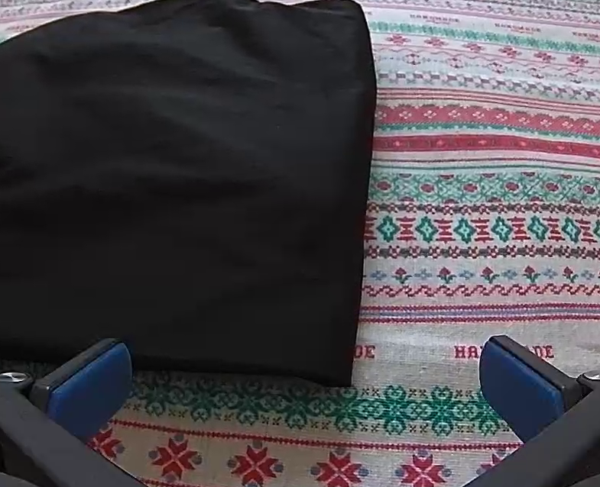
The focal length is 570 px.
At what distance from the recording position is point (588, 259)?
0.767 ft

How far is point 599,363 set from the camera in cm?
19.7

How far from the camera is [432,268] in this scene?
0.236 m

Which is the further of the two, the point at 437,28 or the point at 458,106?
the point at 437,28

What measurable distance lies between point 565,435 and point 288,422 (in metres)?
0.131

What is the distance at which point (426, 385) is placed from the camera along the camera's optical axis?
198 mm

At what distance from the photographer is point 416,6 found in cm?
43.0

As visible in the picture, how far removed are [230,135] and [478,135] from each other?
0.451 ft

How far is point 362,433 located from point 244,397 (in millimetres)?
44

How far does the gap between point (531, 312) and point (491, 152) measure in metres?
0.108

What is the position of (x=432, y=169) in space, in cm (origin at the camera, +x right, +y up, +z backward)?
(6.8, 3.8, -28.5)

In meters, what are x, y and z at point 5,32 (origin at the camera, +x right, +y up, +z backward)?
(-0.263, 0.183, -0.430)

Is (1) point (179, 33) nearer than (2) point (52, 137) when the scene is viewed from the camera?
No

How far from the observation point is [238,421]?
19.1cm

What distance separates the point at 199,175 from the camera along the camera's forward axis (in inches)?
9.57

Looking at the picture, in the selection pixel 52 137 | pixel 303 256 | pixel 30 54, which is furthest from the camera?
pixel 30 54

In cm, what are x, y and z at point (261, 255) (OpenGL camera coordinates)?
(-1.5, -0.5, -22.0)

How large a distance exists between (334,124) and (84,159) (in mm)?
121

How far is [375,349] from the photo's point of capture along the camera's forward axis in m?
0.210

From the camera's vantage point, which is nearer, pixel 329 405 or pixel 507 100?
pixel 329 405

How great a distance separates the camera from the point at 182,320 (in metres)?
0.202

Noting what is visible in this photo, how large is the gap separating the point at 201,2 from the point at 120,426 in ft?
1.007

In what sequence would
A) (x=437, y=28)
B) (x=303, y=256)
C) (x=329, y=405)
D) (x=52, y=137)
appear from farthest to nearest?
(x=437, y=28) > (x=52, y=137) > (x=303, y=256) > (x=329, y=405)
